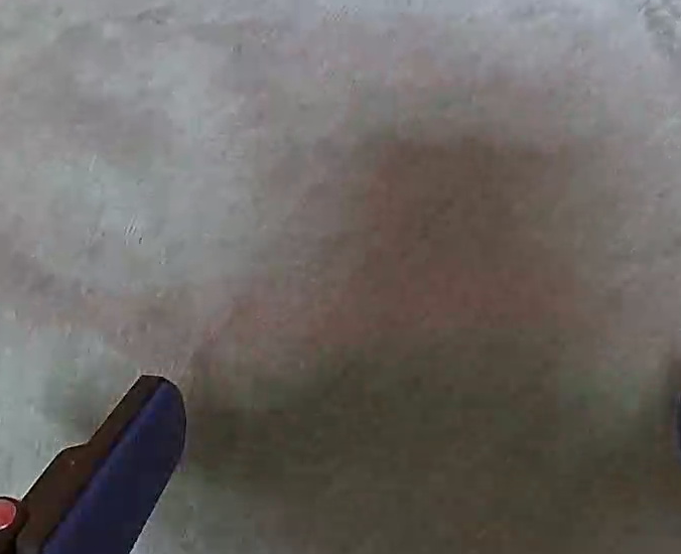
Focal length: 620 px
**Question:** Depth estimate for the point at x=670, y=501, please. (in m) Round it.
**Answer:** 0.12 m

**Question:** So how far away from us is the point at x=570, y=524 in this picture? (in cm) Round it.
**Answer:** 13 cm

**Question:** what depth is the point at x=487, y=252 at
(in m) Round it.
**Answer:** 0.16 m

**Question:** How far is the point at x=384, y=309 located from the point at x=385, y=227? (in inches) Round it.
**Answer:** 1 in

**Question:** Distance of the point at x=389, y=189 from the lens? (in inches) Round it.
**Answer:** 7 in

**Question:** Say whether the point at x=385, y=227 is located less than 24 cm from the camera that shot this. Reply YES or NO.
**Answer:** YES

